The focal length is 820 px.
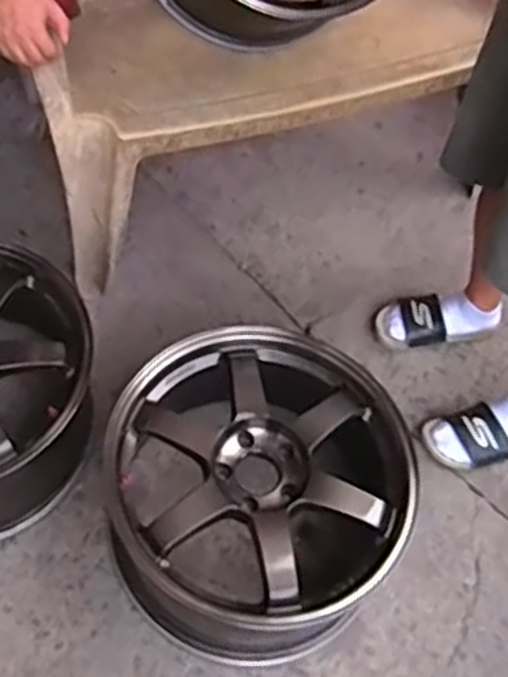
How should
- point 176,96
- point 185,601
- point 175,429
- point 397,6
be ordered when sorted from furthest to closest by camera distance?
1. point 397,6
2. point 176,96
3. point 175,429
4. point 185,601

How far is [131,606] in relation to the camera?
1.426m

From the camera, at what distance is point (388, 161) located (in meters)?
2.039

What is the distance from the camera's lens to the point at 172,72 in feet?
5.155

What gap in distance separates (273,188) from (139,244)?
0.357m

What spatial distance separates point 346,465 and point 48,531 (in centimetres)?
54.4

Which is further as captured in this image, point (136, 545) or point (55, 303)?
point (55, 303)

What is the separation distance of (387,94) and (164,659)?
1.094 m

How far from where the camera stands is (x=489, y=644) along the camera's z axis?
146.2cm

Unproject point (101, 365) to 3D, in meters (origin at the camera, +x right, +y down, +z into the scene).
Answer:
(-0.321, 0.054, 1.699)

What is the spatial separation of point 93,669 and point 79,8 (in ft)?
4.146

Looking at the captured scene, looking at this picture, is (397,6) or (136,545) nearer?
(136,545)

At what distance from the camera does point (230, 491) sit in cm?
130.1

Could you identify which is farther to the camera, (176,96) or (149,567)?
(176,96)

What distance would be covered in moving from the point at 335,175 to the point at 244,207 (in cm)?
24.6

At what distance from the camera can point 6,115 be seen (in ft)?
6.719

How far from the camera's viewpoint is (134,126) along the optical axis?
1.447 meters

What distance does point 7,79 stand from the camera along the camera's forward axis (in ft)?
6.943

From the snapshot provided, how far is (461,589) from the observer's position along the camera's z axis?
1505 mm

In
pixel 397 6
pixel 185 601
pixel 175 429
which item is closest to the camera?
pixel 185 601

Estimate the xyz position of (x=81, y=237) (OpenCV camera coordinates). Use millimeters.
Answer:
(-361, -211, 1660)

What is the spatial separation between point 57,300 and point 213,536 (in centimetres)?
50.6

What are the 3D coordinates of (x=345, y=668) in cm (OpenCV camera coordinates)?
(14.5, 53.6, 141.3)
